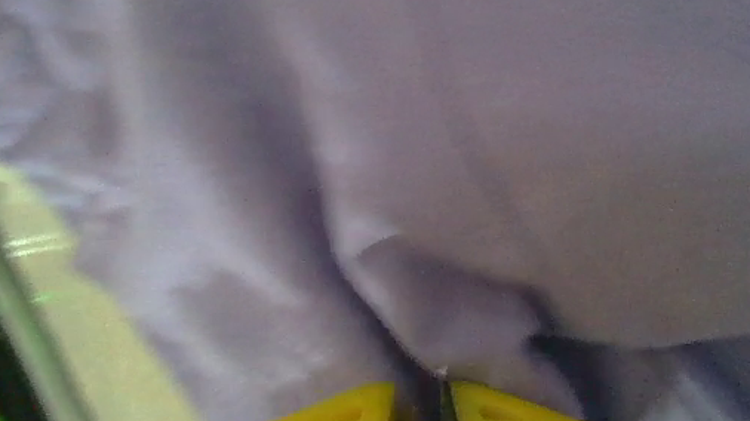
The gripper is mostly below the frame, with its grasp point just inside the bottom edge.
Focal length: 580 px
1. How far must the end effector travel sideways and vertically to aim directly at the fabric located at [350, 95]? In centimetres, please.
left by 1.4 and up by 3.8
